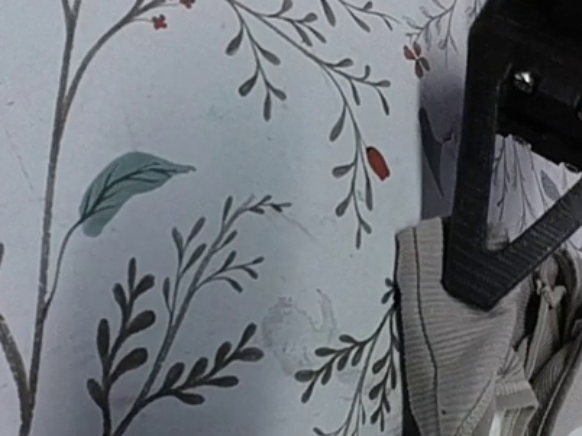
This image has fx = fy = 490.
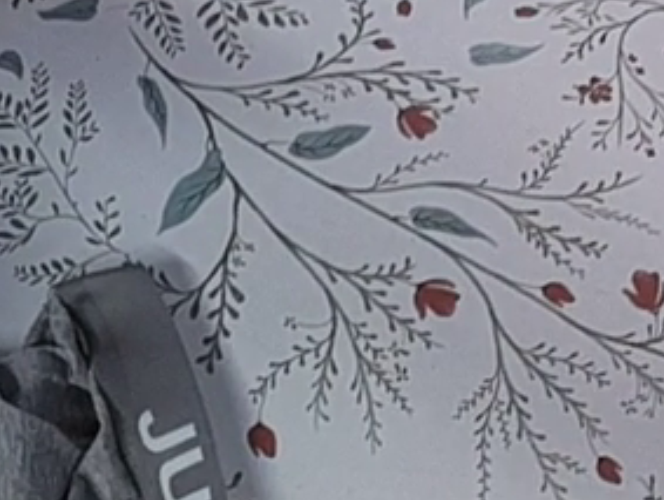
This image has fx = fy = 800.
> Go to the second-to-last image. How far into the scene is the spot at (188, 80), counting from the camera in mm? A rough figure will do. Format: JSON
{"result_mm": 113}
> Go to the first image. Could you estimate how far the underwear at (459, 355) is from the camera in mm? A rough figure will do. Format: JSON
{"result_mm": 124}
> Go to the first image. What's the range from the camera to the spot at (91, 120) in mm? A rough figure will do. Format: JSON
{"result_mm": 96}
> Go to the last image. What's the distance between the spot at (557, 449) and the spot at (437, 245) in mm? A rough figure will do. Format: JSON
{"result_mm": 81}
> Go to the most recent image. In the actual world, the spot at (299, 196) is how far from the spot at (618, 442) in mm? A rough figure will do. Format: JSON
{"result_mm": 140}
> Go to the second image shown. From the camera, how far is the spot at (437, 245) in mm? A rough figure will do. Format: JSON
{"result_mm": 276}
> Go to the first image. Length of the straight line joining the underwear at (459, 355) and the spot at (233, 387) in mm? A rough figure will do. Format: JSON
{"result_mm": 62}
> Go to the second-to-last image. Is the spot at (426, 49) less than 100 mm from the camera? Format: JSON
{"result": false}
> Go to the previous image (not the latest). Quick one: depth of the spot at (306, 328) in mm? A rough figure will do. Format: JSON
{"result_mm": 120}
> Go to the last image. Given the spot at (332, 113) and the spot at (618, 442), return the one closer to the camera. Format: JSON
{"result": "spot at (618, 442)"}
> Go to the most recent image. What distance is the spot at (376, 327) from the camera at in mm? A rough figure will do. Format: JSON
{"result_mm": 264}
